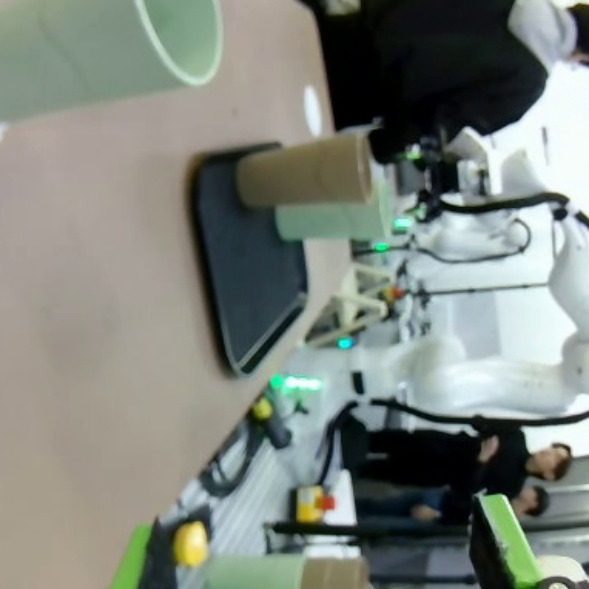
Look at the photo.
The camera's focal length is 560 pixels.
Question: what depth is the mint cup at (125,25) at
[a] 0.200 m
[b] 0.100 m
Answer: [a] 0.200 m

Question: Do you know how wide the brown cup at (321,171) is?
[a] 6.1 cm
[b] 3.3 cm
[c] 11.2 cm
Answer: [a] 6.1 cm

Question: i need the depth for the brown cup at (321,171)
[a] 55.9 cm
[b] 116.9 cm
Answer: [a] 55.9 cm

